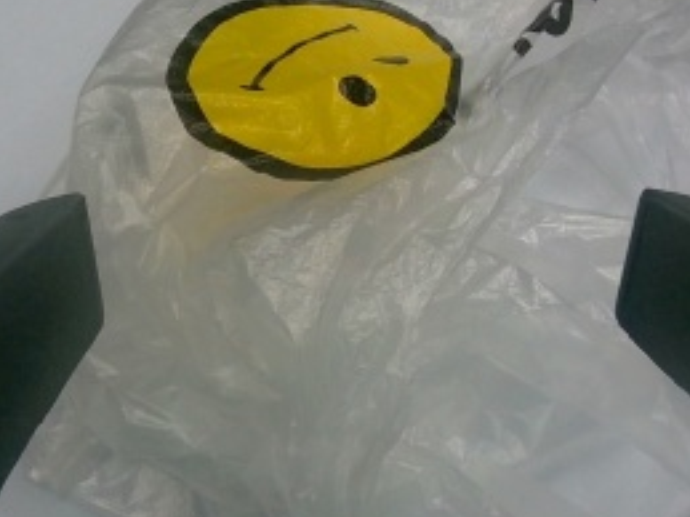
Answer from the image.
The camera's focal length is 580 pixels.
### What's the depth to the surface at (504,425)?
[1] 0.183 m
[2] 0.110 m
1

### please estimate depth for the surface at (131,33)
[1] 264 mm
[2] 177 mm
2

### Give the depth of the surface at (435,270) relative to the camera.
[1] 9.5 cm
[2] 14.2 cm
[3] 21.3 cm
2

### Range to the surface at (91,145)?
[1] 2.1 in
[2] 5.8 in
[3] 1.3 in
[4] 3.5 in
2

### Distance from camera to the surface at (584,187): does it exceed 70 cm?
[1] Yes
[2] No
2

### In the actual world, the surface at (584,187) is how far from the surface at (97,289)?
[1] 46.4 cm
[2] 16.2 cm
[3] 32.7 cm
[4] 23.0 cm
4

